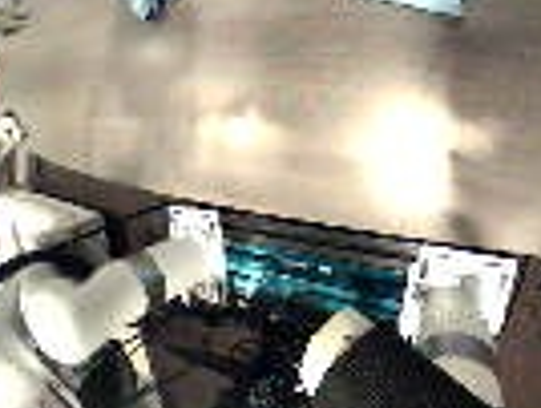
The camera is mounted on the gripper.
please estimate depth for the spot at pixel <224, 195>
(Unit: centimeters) Around 41.5 centimeters.
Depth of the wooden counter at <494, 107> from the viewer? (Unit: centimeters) Close to 22.5 centimeters.
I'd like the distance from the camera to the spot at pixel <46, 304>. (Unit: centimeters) About 32.8 centimeters from the camera.
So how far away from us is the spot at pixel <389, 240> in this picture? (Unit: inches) That's 15.7 inches.
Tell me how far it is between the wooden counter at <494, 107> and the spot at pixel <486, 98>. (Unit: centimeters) About 1.0 centimeters apart.
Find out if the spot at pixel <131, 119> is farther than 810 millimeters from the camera No
